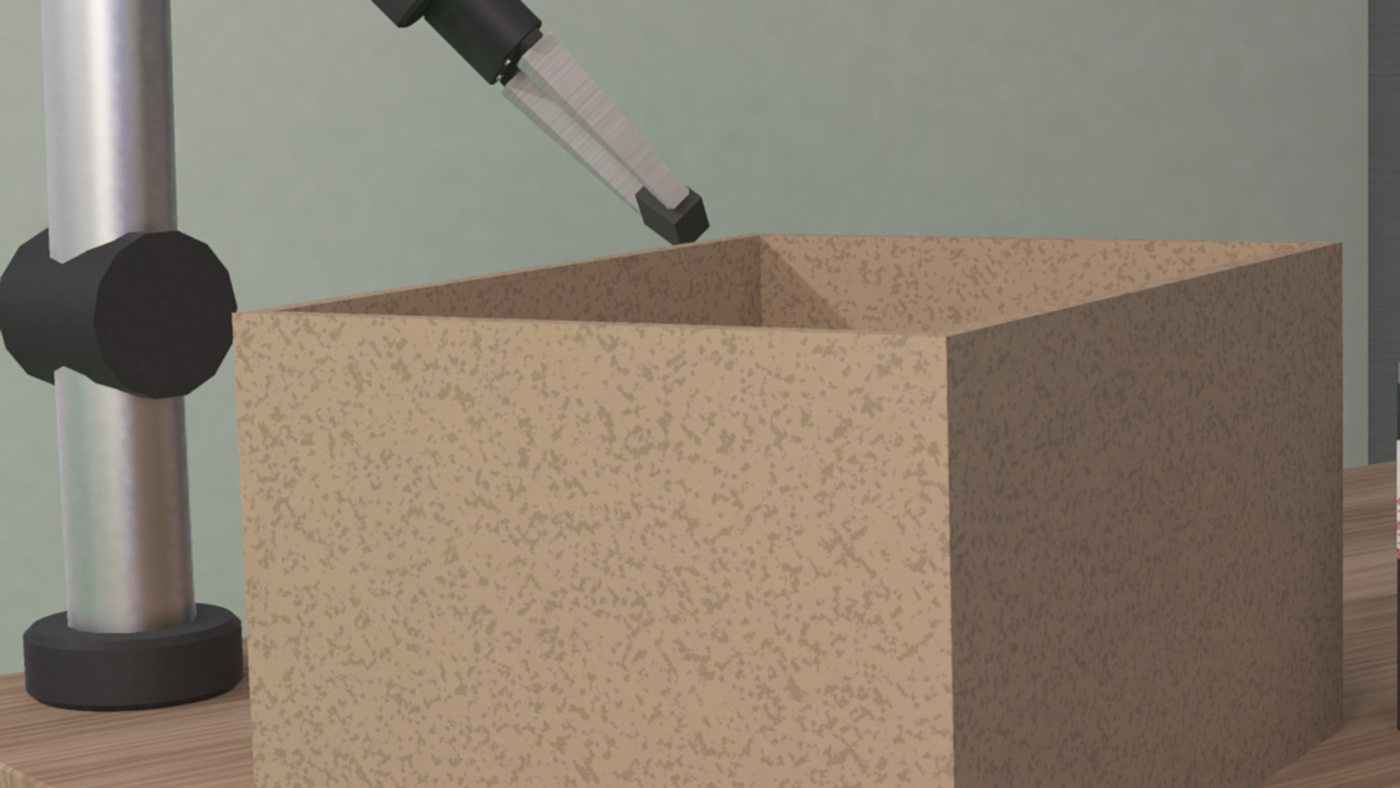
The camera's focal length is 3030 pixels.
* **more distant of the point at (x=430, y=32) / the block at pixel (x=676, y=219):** point at (x=430, y=32)
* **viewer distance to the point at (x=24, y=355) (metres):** 1.50
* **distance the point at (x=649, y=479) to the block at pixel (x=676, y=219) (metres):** 0.67
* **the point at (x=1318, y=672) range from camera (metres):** 1.34
